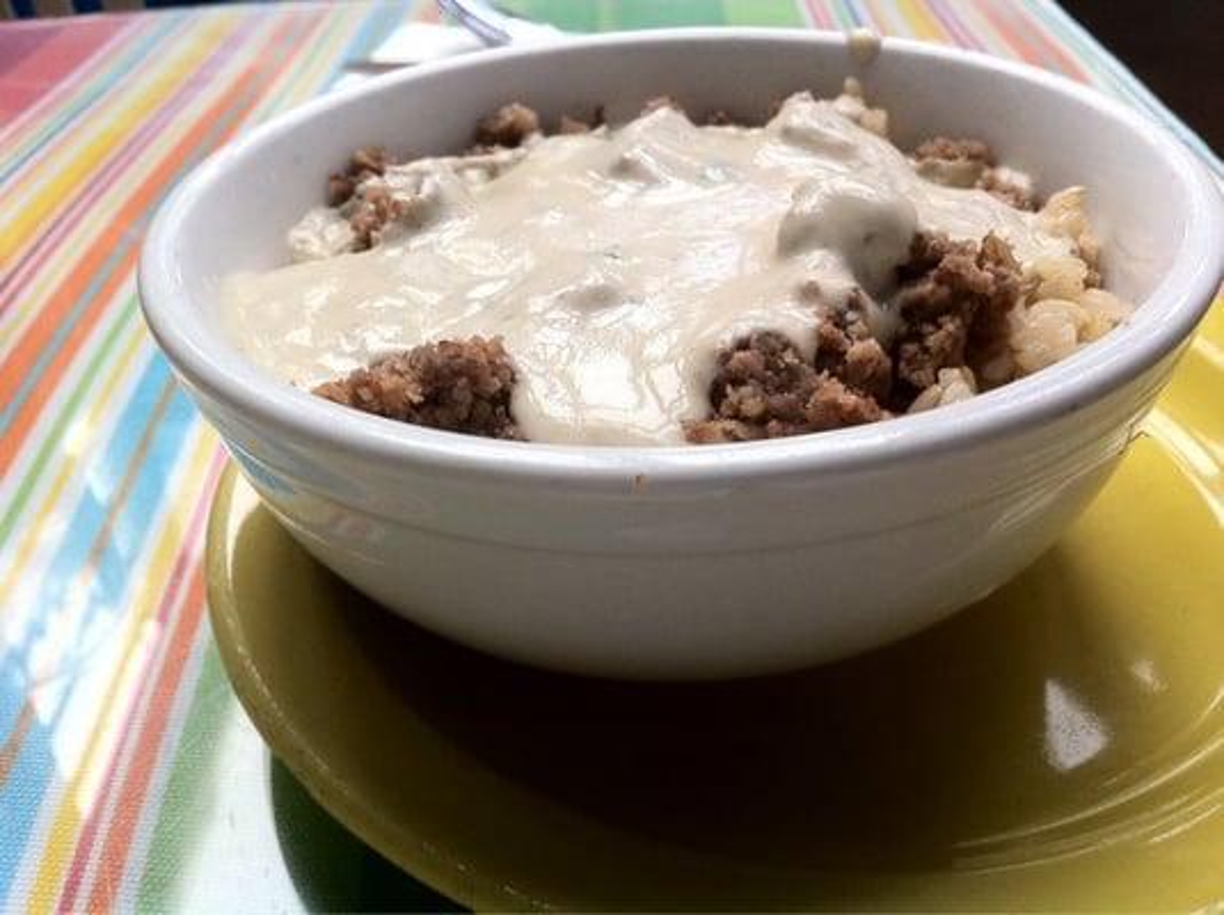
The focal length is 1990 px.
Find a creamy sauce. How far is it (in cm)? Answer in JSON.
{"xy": [616, 259], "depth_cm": 26.2}
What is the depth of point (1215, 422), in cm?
28.0
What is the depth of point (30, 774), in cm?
24.6
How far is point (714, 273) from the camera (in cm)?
25.7
